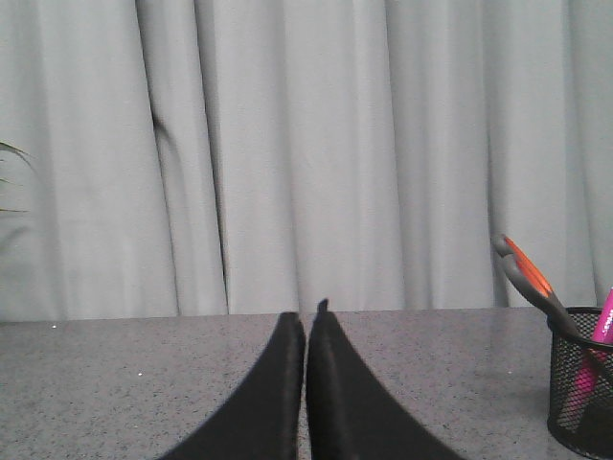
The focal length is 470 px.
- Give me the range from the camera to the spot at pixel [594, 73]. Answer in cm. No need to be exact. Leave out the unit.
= 69
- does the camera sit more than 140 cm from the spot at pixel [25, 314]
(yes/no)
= No.
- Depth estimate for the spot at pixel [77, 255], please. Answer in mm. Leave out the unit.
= 693
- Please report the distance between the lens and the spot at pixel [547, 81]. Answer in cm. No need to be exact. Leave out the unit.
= 66
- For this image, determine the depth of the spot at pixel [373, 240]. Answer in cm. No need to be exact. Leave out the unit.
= 68
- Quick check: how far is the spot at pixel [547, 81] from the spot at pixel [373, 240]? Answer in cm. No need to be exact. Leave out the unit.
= 32
